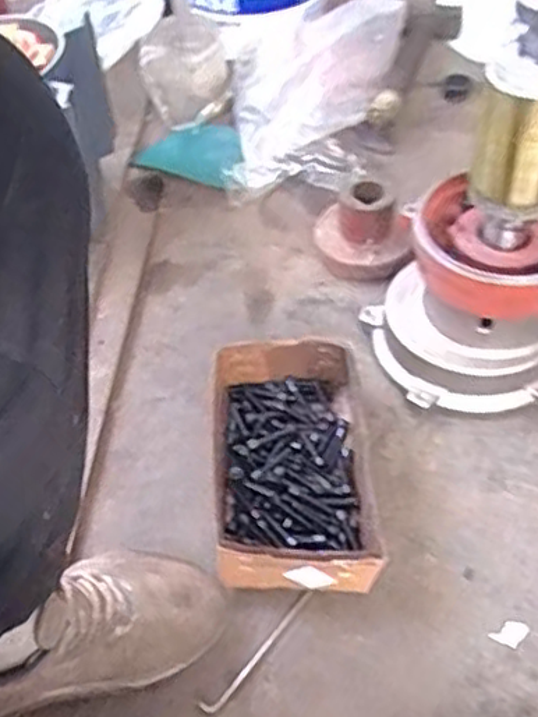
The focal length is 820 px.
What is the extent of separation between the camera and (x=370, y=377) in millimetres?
866

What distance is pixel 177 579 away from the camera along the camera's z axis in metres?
0.685

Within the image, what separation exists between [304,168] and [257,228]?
11.3cm

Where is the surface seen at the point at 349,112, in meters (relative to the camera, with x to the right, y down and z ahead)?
(0.100, -0.315, 1.090)

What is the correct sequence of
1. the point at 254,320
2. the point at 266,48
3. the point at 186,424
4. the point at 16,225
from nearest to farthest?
the point at 16,225, the point at 186,424, the point at 254,320, the point at 266,48

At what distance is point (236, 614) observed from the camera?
0.706 m

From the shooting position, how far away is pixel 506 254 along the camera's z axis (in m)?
0.772

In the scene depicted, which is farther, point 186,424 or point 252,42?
point 252,42

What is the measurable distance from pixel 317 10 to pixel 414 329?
23.48 inches

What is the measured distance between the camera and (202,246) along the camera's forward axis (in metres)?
1.003

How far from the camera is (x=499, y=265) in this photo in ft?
2.471

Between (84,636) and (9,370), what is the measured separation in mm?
338

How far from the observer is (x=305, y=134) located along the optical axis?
1.075m

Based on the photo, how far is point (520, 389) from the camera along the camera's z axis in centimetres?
81.7

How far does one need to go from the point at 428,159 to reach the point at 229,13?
1.166 ft

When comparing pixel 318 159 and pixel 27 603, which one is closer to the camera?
pixel 27 603

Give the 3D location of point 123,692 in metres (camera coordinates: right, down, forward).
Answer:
(-0.121, 0.278, 0.661)

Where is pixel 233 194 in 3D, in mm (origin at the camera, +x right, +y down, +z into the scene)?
(-47, -205, 1042)

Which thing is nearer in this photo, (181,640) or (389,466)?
(181,640)

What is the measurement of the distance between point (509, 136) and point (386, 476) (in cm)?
31.9

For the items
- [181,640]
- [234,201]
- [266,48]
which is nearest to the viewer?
[181,640]

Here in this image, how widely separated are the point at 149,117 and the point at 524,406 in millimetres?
640

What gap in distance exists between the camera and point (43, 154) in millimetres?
317
